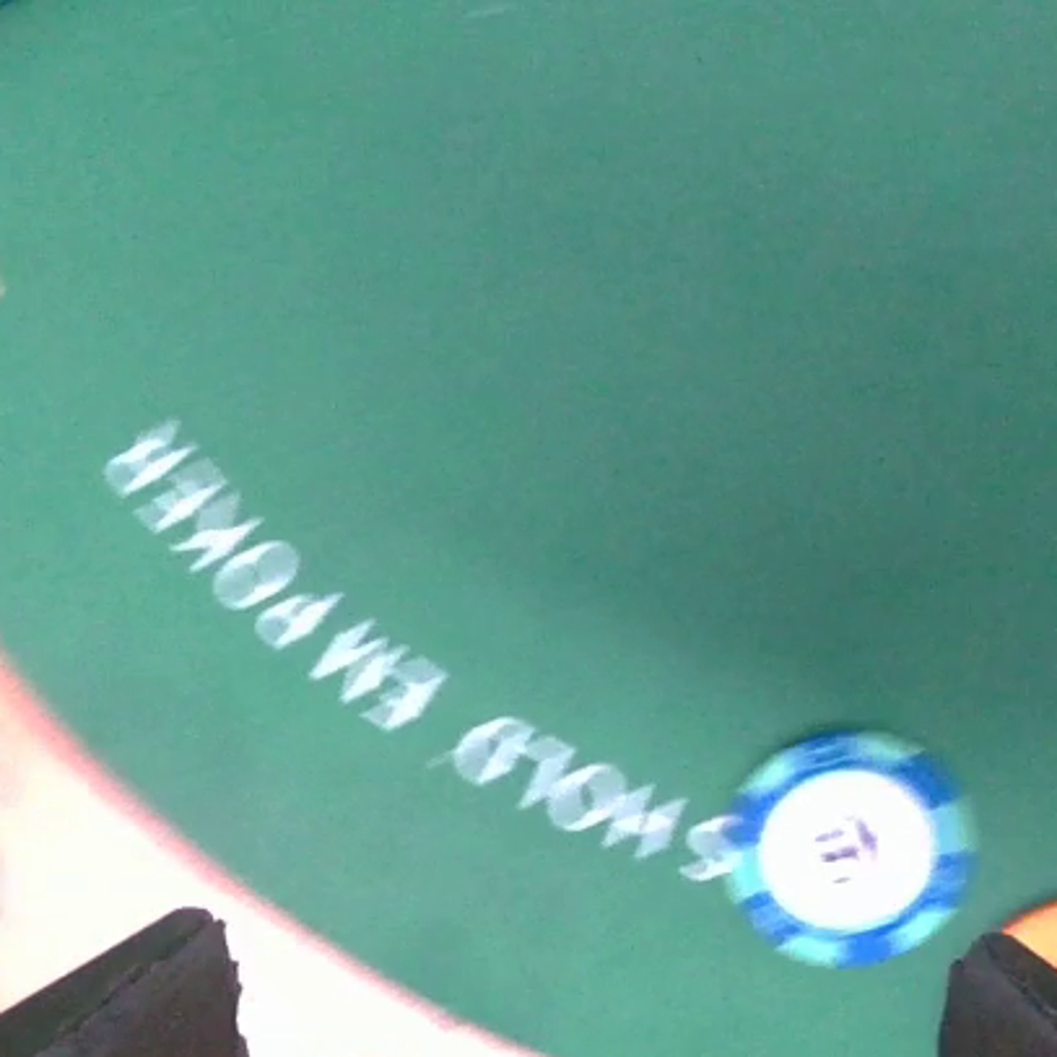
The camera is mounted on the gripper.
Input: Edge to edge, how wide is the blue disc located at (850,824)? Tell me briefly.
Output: Close to 0.040 m.
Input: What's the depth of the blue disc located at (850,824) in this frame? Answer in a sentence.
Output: It's 0.173 m away.
